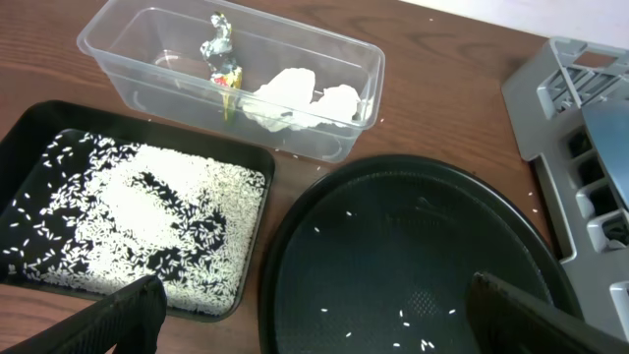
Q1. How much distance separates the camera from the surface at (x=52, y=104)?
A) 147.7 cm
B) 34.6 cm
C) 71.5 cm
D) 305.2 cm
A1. B

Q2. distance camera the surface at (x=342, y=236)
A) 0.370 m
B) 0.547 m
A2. A

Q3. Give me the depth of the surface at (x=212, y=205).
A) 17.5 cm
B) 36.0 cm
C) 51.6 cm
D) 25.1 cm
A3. B

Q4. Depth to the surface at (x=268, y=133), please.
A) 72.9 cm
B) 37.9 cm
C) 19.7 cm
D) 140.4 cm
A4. B

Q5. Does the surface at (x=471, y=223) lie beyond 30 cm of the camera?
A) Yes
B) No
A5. A

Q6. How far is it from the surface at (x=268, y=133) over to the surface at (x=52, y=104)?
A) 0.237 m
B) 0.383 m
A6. A

